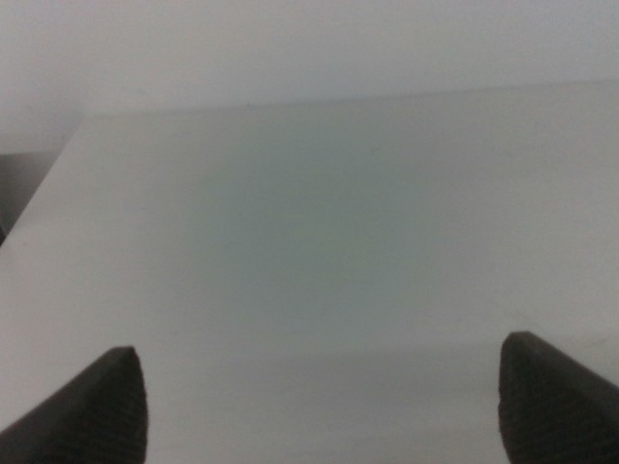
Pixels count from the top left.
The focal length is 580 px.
- further back: the point at (519, 170) or the point at (134, 41): point at (134, 41)
- the point at (329, 352) range from camera (millimetres): 329
- the point at (329, 352) / the point at (565, 157) distance (millimetres): 300
- depth difference (the point at (565, 157) farther than the point at (480, 276)) (millimetres): 125
- farther from lens, the point at (195, 290) or the point at (538, 387): point at (195, 290)
